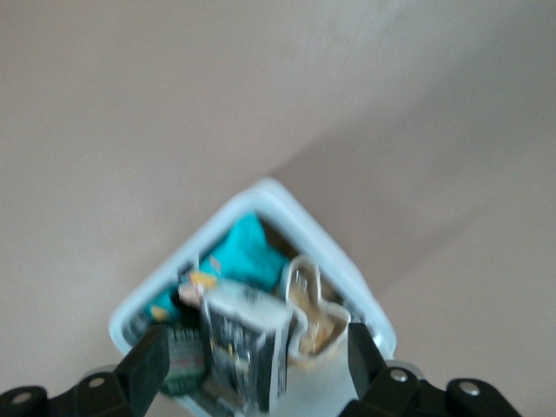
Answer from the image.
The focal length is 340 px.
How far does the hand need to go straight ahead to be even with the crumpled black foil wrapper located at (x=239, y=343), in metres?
0.03 m
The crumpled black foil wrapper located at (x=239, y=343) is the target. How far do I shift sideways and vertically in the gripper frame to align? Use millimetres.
left 13 mm and down 23 mm
